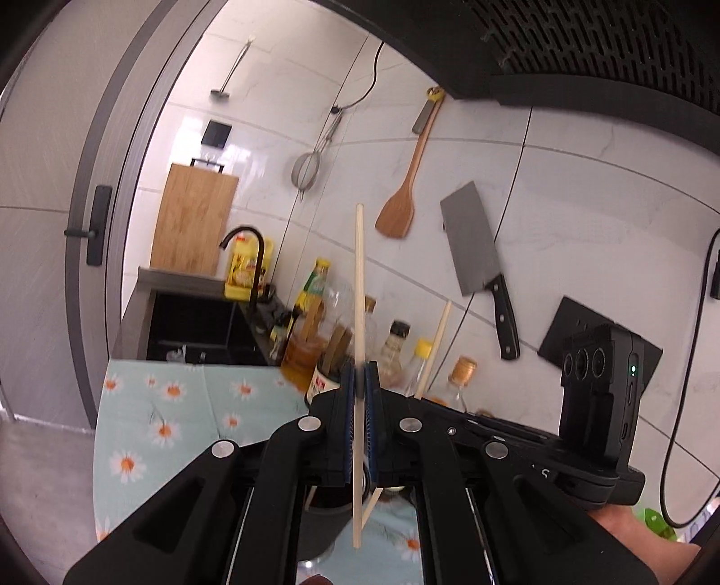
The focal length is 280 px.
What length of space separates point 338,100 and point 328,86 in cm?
7.6

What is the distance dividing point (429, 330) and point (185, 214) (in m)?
0.836

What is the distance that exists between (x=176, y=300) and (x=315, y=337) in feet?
1.863

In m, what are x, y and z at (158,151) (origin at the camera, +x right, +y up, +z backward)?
(-0.667, 0.489, -0.627)

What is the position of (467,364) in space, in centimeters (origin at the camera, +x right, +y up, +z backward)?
(15.0, -8.9, -36.8)

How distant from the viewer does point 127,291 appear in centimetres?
74.3

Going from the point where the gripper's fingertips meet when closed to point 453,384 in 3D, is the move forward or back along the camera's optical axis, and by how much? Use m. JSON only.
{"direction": "forward", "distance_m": 0.245}

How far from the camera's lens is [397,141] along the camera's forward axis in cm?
59.4

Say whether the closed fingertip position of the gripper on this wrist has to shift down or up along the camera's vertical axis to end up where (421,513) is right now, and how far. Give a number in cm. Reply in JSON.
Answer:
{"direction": "down", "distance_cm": 1.7}

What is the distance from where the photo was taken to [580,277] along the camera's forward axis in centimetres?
28.8

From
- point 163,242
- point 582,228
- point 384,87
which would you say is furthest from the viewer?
point 163,242

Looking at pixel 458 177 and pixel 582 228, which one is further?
pixel 458 177

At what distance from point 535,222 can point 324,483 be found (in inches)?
16.59

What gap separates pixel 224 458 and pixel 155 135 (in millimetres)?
1016

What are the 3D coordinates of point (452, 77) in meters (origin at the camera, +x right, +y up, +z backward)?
(0.168, 0.417, -0.371)

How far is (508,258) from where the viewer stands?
0.378m

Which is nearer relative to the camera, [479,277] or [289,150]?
[479,277]

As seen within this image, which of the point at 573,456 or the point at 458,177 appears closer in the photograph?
the point at 573,456

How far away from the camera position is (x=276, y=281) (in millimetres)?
1031

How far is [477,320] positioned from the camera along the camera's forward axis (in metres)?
0.412

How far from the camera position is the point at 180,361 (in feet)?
2.394

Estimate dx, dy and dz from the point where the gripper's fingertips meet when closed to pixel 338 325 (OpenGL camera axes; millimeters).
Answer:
(-43, -8, -372)

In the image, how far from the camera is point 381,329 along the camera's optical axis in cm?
57.1

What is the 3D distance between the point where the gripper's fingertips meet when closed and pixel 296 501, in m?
0.080

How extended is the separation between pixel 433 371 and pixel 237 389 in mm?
390

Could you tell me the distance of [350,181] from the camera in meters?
0.725

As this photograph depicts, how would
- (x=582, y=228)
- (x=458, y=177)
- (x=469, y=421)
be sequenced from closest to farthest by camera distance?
1. (x=469, y=421)
2. (x=582, y=228)
3. (x=458, y=177)
